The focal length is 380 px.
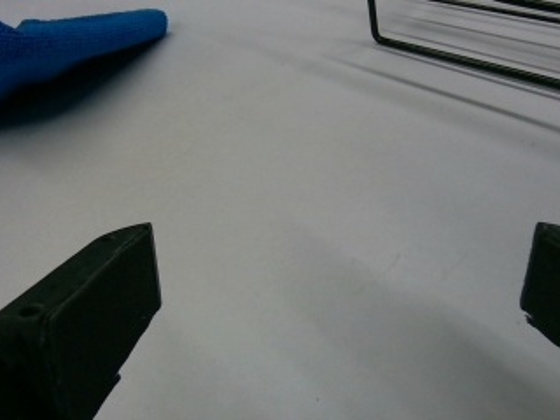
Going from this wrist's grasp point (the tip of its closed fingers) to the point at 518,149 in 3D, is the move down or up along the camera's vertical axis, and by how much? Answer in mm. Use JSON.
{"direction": "up", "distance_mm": 33}

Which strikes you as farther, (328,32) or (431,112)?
(328,32)

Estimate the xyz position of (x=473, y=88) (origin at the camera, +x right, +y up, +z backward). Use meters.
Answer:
(0.100, 0.063, -0.189)

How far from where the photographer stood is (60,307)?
6.2 cm

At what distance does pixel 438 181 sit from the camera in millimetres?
161

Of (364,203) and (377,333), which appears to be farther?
(364,203)

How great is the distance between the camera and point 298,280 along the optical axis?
0.152 m

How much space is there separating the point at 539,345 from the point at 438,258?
0.139 ft

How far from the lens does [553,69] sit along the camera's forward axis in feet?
0.595

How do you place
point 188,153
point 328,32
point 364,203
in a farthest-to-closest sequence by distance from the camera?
point 328,32
point 188,153
point 364,203

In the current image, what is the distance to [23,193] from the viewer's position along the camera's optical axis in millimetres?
239

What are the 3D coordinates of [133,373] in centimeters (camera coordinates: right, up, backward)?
(-5.5, -6.2, -14.8)

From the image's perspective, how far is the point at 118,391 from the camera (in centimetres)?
14.6

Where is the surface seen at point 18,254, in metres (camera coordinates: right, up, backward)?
(-0.136, -0.023, -0.207)

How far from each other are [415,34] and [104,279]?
0.230m

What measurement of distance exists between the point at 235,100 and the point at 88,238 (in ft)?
0.375

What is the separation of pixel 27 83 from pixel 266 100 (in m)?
0.171

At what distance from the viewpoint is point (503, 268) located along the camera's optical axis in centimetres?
13.2

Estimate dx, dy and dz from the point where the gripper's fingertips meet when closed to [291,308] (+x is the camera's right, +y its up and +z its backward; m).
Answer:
(-0.011, -0.031, -0.034)

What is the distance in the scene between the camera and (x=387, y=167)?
17.4 cm

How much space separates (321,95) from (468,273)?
13.0 centimetres

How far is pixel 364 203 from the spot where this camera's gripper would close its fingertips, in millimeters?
58

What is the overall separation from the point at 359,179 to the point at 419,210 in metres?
0.032

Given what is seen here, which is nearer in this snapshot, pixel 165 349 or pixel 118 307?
pixel 118 307

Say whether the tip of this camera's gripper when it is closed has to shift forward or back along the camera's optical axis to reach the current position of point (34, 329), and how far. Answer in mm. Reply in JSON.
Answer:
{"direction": "back", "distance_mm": 54}

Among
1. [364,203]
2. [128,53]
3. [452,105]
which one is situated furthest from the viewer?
[128,53]

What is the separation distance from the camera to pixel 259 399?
12.9 cm
